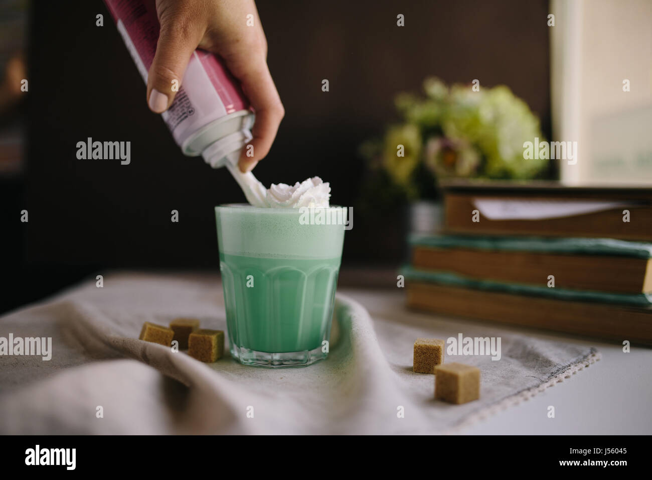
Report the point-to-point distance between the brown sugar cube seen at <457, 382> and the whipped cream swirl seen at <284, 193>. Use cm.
16.2
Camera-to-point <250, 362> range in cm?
49.9
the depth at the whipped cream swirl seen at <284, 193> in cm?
49.1
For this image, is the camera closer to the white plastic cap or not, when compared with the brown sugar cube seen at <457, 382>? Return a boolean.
false
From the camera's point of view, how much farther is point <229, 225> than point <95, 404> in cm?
10.5
